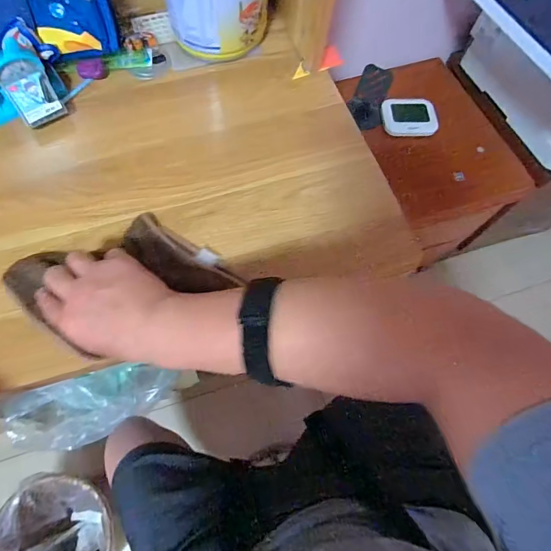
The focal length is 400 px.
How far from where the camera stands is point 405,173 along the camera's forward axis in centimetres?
84.5

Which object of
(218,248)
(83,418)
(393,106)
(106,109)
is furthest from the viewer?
(393,106)

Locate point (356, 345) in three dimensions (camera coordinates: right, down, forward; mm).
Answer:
(50, 41, 261)

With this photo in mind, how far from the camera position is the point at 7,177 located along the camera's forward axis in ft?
1.38

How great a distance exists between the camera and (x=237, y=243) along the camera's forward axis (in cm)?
41.8

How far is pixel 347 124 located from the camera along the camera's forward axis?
47.8 centimetres

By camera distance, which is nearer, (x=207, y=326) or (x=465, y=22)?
(x=207, y=326)

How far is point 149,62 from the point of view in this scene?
490 mm

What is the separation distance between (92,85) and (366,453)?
1.904ft

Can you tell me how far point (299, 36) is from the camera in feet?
1.62

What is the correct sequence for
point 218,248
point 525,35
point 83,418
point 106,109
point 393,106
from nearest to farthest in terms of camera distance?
1. point 218,248
2. point 106,109
3. point 525,35
4. point 83,418
5. point 393,106

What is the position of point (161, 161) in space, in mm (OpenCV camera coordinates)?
(-133, -135, 439)

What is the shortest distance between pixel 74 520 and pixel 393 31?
4.913 ft

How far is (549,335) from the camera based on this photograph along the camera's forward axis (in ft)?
5.90

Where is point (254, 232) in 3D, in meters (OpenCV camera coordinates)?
(-0.024, -0.049, 0.423)

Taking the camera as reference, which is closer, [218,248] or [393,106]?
[218,248]

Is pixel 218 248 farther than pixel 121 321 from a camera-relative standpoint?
Yes

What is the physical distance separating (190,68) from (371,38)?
938mm

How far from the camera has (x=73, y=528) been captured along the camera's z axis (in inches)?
34.46

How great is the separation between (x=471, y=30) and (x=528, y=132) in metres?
0.24

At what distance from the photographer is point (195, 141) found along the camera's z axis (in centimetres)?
45.6

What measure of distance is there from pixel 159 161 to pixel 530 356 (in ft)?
1.26

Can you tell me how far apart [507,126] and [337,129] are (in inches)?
21.35
